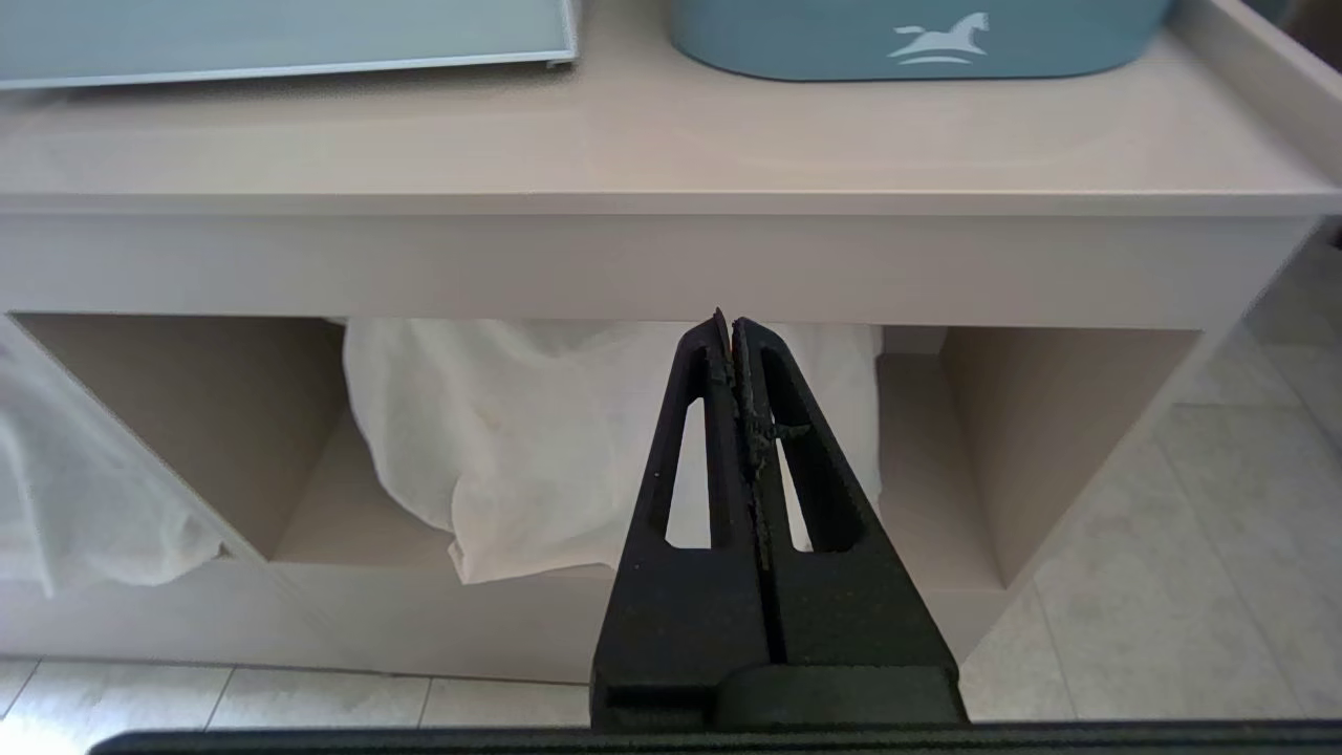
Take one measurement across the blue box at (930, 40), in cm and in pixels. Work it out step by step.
Actual span ≈ 30.0 cm
Endpoints: (673, 40), (1150, 40)
Span in pixels = 1150 - 673 = 477 px
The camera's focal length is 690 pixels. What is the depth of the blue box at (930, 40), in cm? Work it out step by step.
Distance from the camera = focal length * actual span / span in pixels = 690 * 30.0 / 477 = 43.4 cm
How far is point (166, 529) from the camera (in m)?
0.759
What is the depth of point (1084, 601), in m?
1.092
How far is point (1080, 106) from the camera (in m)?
0.403
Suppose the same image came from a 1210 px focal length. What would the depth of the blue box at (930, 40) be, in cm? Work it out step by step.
Distance from the camera = focal length * actual span / span in pixels = 1210 * 30.0 / 477 = 76.1 cm
